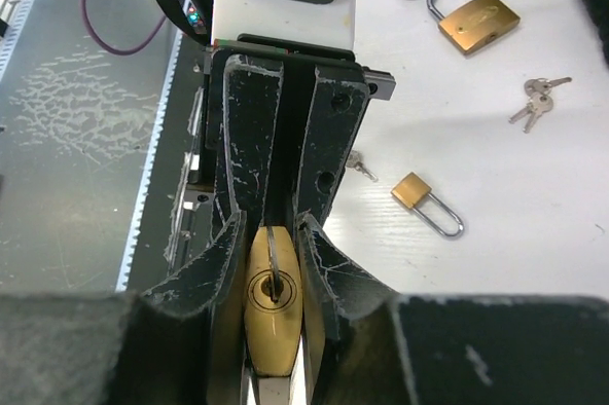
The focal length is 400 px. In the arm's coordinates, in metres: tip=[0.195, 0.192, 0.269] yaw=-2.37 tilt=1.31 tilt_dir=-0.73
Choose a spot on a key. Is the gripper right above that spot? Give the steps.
Key: at (365, 171)
Where the gripper would land: (353, 298)
Offset right in the image ≈ 0.024 m
Offset up in the image ≈ 0.129 m
Image right, in the arm's axes = (cos(yaw), sin(yaw)) = (cos(-2.37), sin(-2.37)) = (-0.717, -0.697)
Image up, in the arm's axes = (-sin(yaw), cos(yaw)) = (0.697, -0.717)
Move = offset right × image right + offset up × image up = 0.024 × (-0.717, -0.697) + 0.129 × (0.697, -0.717) = (0.073, -0.109) m
Goal = tip + move = (0.195, 0.192) + (0.073, -0.109) = (0.268, 0.083) m
Distance to move = √(0.073² + (-0.109)²) = 0.131 m
Lined up (within 0.02 m)? 0.131 ≥ 0.02, so no
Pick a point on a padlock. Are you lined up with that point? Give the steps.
Padlock: at (479, 22)
Where the gripper would land: (353, 298)
Offset right in the image ≈ 0.162 m
Offset up in the image ≈ 0.281 m
Image right, in the arm's axes = (cos(yaw), sin(yaw)) = (cos(-2.37), sin(-2.37)) = (-0.717, -0.697)
Image up, in the arm's axes = (-sin(yaw), cos(yaw)) = (0.697, -0.717)
Move = offset right × image right + offset up × image up = 0.162 × (-0.717, -0.697) + 0.281 × (0.697, -0.717) = (0.080, -0.314) m
Goal = tip + move = (0.195, 0.192) + (0.080, -0.314) = (0.275, -0.122) m
Distance to move = √(0.080² + (-0.314)²) = 0.324 m
Lined up (within 0.02 m)? 0.324 ≥ 0.02, so no
